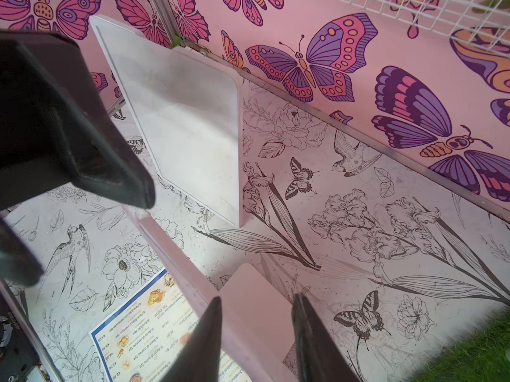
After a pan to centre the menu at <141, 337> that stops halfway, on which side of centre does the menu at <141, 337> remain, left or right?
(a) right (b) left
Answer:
(b)
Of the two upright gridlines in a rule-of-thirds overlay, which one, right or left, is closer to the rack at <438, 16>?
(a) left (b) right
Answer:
(b)
